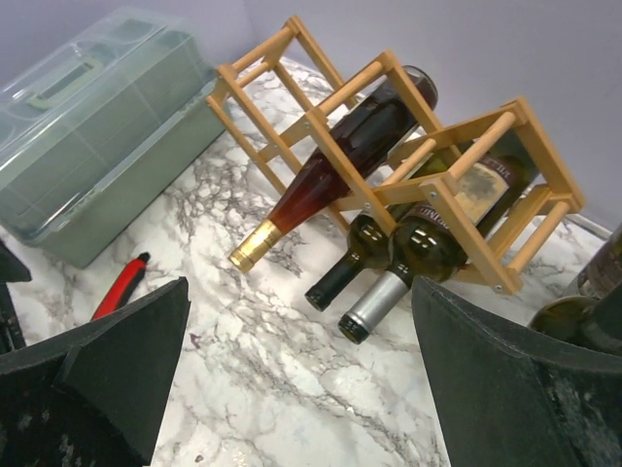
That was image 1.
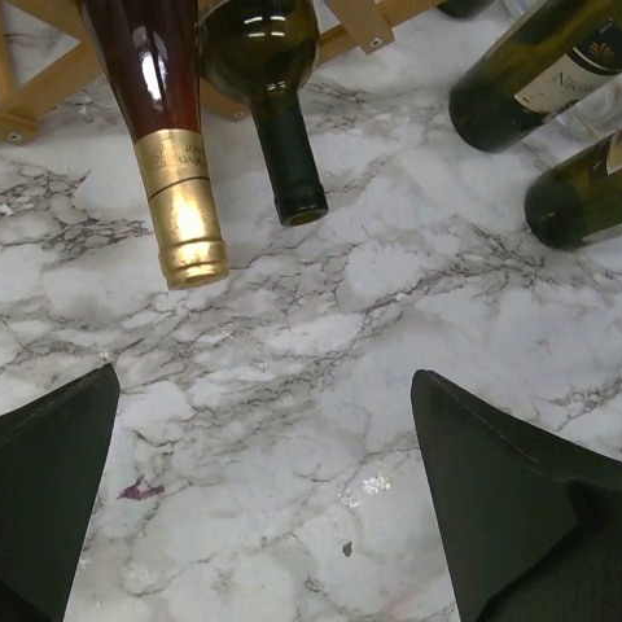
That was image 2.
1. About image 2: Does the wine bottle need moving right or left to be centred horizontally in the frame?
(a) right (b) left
a
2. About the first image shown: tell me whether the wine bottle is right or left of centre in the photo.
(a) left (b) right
b
